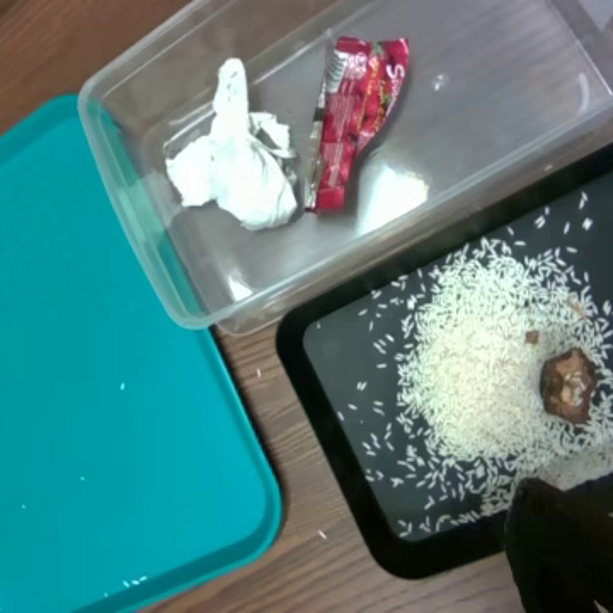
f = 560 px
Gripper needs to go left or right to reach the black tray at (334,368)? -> I'm going with right.
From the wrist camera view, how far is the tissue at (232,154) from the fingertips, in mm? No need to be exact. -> 327 millimetres, roughly.
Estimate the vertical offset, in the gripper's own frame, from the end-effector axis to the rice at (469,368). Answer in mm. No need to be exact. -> The up/down move of the end effector in its own frame that lines it up with the rice at (469,368) is 120 millimetres down.
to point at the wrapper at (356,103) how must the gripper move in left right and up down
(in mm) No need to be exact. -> Jog 77 millimetres right and 39 millimetres up.
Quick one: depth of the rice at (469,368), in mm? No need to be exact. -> I'd say 367 millimetres.
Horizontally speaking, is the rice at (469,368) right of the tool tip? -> Yes
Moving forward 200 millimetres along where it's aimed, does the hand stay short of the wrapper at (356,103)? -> Yes
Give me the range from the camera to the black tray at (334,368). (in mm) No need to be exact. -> Depth: 398 millimetres.
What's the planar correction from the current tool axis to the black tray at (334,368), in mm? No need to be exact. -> It's 65 millimetres right and 136 millimetres down in the gripper's frame.
